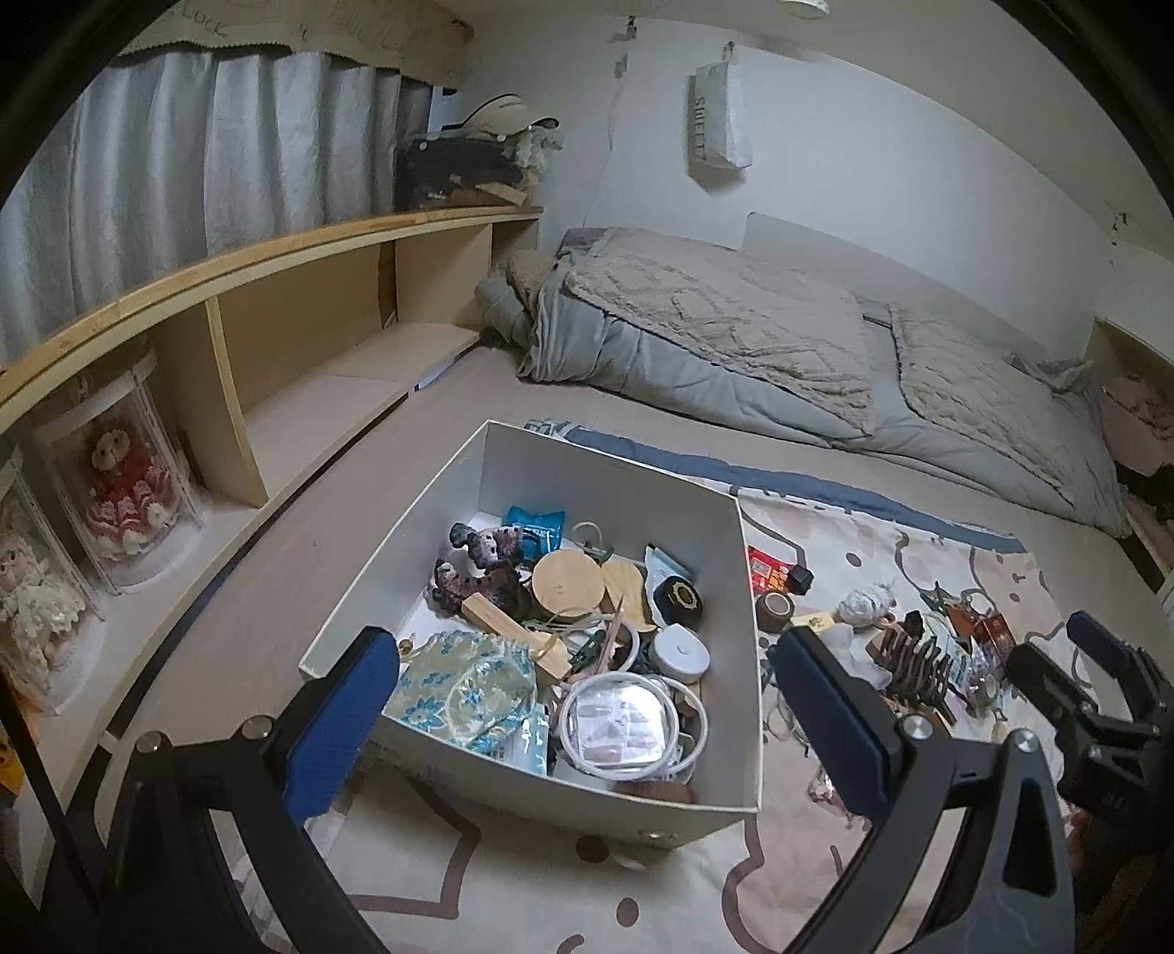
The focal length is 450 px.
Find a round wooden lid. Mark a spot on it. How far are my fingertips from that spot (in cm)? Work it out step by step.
Where the fingertips would meet: at (582, 621), depth ≈ 13.1 cm
Round wooden lid: at (560, 583), depth ≈ 39.3 cm
Forward = object depth - fingertip depth = 39.3 - 13.1 = 26.2 cm
Right of the fingertips ≈ -1.9 cm
Down from the fingertips ≈ 3.6 cm
Straight-line distance = √(forward² + right² + down²) = √(26.2² + (-1.9)² + 3.6²) = 26.5 cm
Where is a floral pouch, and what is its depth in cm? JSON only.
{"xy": [462, 693], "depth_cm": 24.0}
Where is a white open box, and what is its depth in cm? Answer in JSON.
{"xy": [587, 795], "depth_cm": 18.9}
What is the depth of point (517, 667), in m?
0.274
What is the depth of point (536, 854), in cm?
23.3
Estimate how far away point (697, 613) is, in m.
0.405
